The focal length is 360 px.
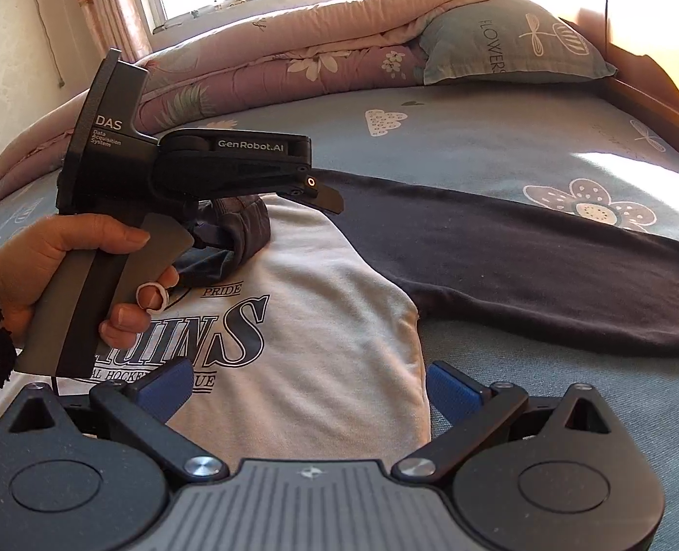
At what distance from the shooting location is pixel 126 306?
7.39 inches

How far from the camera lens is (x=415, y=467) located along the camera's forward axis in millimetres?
59

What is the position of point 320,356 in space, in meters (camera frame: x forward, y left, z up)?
(0.231, 0.012, -0.052)

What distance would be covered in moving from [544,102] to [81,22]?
286.6 cm

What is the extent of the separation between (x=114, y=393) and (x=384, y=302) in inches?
7.50

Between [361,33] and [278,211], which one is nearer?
[278,211]

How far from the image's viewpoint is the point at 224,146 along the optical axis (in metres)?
0.181

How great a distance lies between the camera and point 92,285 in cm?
17.8

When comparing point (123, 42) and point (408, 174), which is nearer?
point (408, 174)

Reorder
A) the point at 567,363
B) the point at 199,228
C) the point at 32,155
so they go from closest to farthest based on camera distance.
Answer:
the point at 567,363 → the point at 199,228 → the point at 32,155

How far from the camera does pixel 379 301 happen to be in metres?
0.248

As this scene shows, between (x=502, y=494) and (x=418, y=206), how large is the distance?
0.320 meters

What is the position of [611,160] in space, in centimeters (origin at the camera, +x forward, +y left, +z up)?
(37.8, -38.1, 15.7)

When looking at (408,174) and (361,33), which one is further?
(361,33)

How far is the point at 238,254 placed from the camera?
0.997ft

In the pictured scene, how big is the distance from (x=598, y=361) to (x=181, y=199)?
28.4 cm

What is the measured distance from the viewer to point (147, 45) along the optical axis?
1.818m

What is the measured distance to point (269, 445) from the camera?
189 millimetres

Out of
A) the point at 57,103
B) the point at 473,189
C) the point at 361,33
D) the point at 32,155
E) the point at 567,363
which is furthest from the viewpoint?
the point at 57,103

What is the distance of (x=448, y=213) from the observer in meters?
0.330

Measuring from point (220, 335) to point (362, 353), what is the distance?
10.9 centimetres

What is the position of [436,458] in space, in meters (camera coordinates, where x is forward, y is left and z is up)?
(0.062, -0.019, -0.035)

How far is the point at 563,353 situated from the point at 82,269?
0.990ft
